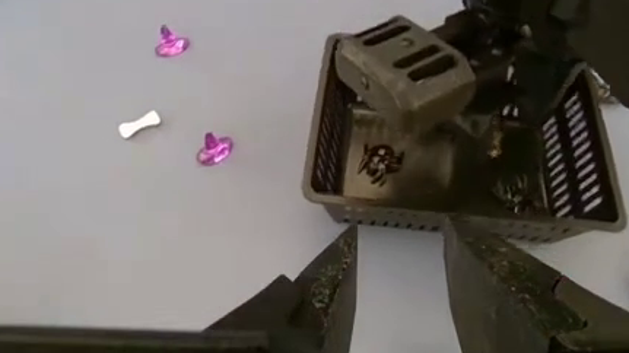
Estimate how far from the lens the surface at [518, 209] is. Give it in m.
0.269 m.
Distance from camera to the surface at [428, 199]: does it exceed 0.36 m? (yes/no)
No.
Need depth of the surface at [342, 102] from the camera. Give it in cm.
29.0 cm.
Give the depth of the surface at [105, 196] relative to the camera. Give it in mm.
288 mm.
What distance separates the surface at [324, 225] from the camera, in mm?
275 mm.
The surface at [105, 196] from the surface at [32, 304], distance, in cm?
6.7 cm.
